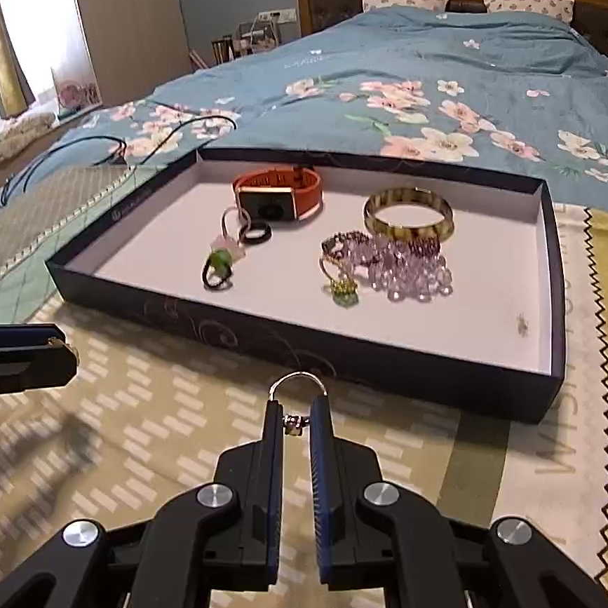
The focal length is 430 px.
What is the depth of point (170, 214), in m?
0.338
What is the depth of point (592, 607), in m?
0.042
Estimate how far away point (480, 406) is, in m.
0.166
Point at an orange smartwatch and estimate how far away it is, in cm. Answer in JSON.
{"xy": [280, 193], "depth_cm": 28.8}
